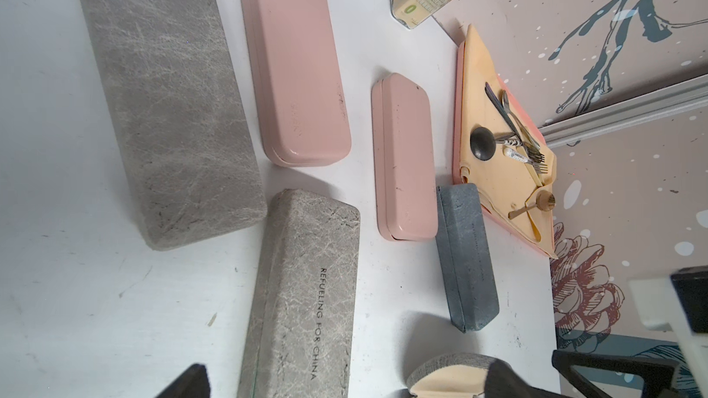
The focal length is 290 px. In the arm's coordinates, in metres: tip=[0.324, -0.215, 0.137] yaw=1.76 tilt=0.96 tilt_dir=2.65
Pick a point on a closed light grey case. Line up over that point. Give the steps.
Closed light grey case: pixel (299, 323)
Going straight down, the gripper lands at: (215, 329)
Gap right in the picture ≈ 0.039 m
Gap up in the picture ≈ 0.003 m
Picture right, in the arm's axes = (cos(yaw), sin(yaw)) = (cos(1.76), sin(1.76)) = (-0.188, 0.982)
Picture up, in the arm's axes = (-sin(yaw), cos(yaw)) = (-0.982, -0.188)
Move = gap right × picture right + gap up × picture up = 0.039 × (-0.188, 0.982) + 0.003 × (-0.982, -0.188) = (-0.010, 0.038) m
Goal = tip + move = (0.324, -0.215) + (-0.010, 0.038) = (0.314, -0.177) m
Distance to move = √((-0.010)² + 0.038²) = 0.039 m
Lined up already (within 0.02 m)? 0.039 ≥ 0.02, so no
